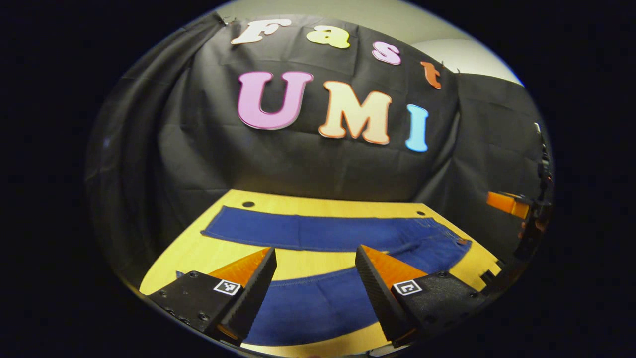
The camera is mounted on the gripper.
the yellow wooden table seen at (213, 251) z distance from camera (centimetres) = 30.8
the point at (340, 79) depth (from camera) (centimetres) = 48.6
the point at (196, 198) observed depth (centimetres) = 56.5
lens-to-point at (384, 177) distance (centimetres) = 63.8
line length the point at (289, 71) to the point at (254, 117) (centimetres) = 24.2
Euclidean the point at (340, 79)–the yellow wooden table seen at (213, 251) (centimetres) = 76.0
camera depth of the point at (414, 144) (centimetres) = 59.3
